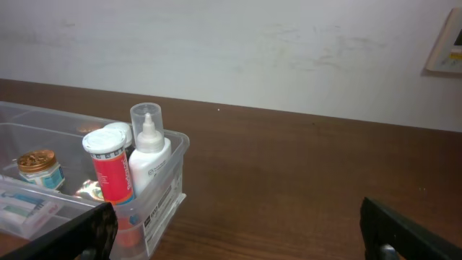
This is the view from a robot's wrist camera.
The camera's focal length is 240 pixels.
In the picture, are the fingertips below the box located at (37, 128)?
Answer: Yes
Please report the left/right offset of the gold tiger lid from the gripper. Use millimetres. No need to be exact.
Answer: Left by 254 mm
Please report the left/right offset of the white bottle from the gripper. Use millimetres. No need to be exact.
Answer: Left by 85 mm
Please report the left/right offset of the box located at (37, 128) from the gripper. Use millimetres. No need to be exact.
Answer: Left by 277 mm
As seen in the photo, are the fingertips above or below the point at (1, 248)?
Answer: Above
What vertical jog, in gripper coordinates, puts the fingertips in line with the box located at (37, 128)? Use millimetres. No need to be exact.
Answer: Down by 67 mm
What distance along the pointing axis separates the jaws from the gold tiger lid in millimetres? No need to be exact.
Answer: Approx. 189 mm
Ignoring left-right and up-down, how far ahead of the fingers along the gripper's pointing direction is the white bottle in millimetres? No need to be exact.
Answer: Approx. 148 mm
